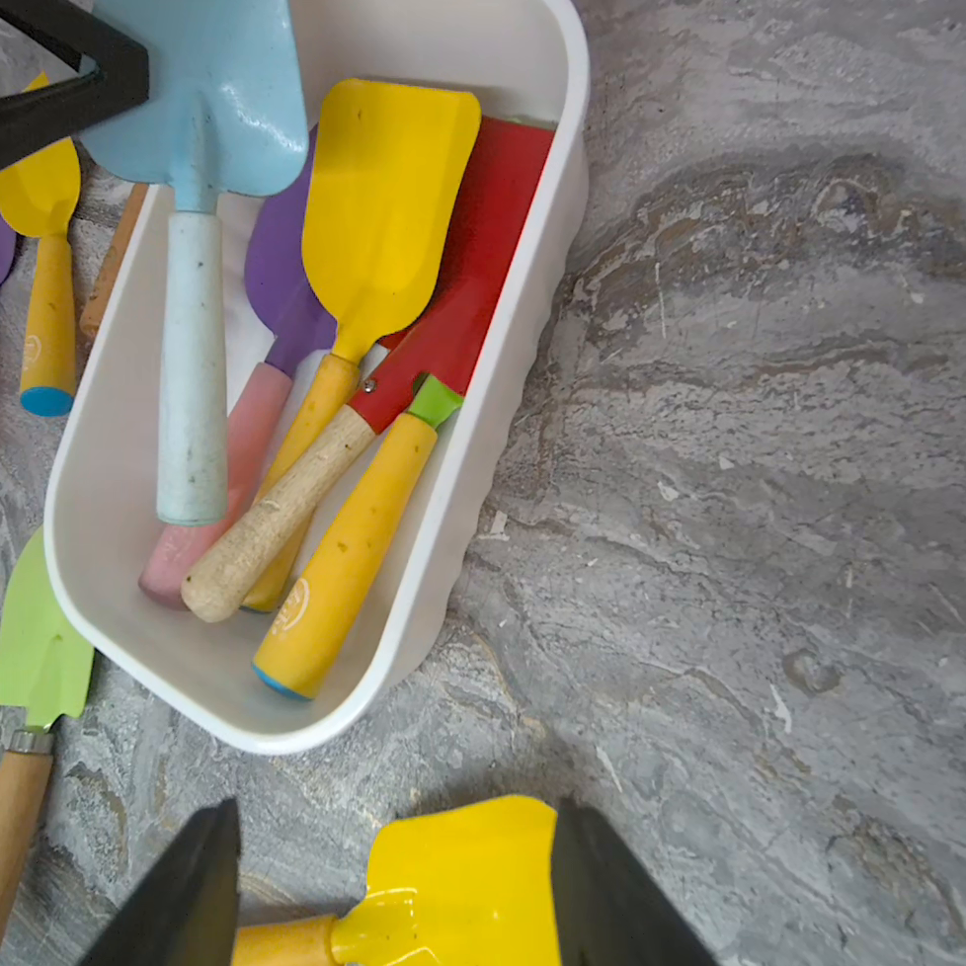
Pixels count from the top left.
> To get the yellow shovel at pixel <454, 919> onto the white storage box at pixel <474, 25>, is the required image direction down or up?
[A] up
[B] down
A
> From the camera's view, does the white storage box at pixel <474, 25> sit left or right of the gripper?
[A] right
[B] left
A
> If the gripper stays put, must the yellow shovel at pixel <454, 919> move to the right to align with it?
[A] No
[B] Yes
A
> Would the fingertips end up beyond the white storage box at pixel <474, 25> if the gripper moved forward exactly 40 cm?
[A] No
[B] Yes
B
